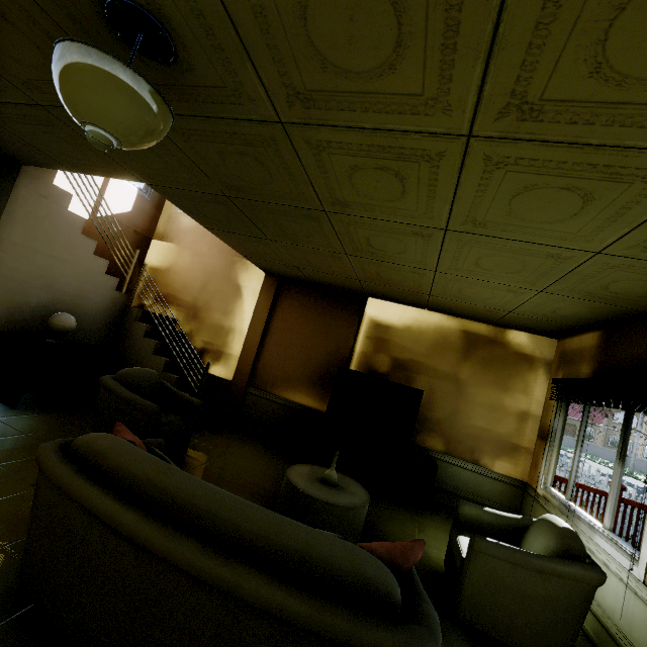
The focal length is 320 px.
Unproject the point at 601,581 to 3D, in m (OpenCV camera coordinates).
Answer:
(1.83, 1.70, 2.13)

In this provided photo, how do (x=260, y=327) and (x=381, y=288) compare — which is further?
(x=260, y=327)

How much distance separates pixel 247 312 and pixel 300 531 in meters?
5.11

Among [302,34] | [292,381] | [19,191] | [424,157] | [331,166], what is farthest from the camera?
[292,381]

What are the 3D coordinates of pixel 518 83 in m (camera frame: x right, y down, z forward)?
(0.74, -0.91, 1.22)

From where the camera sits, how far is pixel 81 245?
186 inches

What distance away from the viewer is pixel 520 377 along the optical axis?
4.83 metres

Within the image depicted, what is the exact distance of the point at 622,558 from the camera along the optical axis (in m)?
2.54

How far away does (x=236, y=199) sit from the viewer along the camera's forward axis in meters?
3.08

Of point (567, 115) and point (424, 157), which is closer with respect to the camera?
point (567, 115)

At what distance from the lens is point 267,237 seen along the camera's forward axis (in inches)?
155

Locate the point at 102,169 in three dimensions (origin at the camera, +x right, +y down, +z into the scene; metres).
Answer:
(-2.25, -1.57, 3.29)

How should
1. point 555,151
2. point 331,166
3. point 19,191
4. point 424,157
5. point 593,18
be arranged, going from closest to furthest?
point 593,18 < point 555,151 < point 424,157 < point 331,166 < point 19,191

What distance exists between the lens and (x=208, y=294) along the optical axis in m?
6.44

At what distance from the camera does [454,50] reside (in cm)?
117

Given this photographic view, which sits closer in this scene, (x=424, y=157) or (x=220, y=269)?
(x=424, y=157)

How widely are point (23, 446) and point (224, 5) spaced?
12.8 feet

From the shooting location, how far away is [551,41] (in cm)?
106

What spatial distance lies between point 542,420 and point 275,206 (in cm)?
462

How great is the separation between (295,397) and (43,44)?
16.1 ft

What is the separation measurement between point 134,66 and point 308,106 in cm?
96

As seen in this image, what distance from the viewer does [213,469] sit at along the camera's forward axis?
148 inches

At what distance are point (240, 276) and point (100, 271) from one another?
225cm
